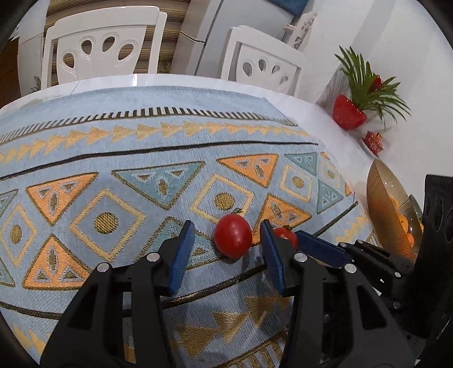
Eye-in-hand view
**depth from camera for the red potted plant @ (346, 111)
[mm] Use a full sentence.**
The depth of the red potted plant @ (346, 111) is 512 mm.

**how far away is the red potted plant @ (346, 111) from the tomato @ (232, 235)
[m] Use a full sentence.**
A straight line from the tomato @ (232, 235) to the red potted plant @ (346, 111) would be 0.679 m long.

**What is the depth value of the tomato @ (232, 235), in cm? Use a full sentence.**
The estimated depth of the tomato @ (232, 235) from the camera is 11.2 cm.

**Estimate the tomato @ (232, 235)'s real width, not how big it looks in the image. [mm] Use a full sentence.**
To grasp the tomato @ (232, 235), the gripper must open about 28 mm.

